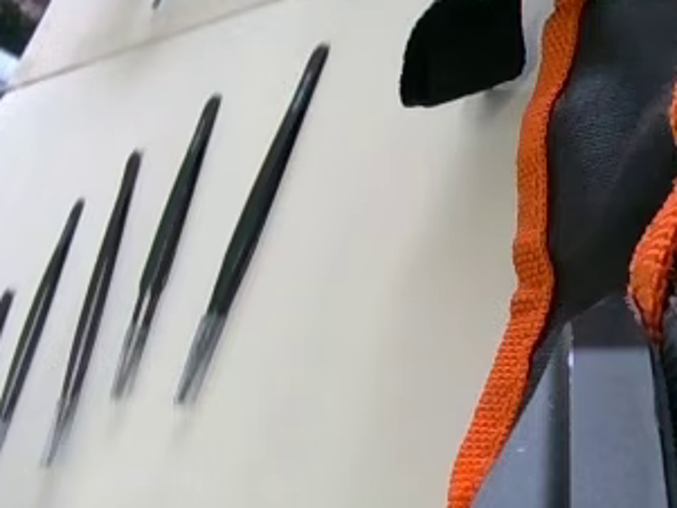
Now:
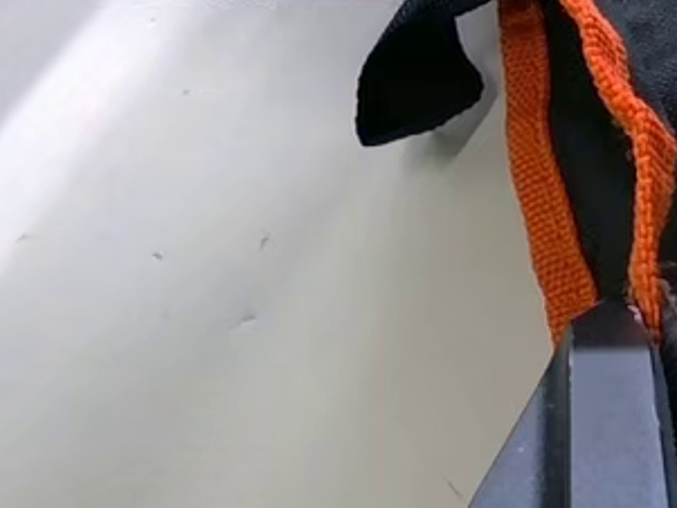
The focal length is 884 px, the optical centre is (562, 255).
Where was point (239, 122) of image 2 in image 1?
out of view
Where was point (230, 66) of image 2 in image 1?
out of view
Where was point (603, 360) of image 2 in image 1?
on the gripper
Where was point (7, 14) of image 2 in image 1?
out of view
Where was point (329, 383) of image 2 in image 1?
out of view
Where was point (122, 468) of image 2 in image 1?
out of view
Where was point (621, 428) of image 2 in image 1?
on the gripper
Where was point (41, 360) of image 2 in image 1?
out of view
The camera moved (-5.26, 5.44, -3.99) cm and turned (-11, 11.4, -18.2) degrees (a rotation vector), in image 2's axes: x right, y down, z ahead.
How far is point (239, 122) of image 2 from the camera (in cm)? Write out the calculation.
Match in image 1: out of view, so can't triangulate
Depth by eye ≈ 21.4 cm
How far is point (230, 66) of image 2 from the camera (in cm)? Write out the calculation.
Match in image 1: out of view, so can't triangulate
Depth by eye ≈ 22.5 cm
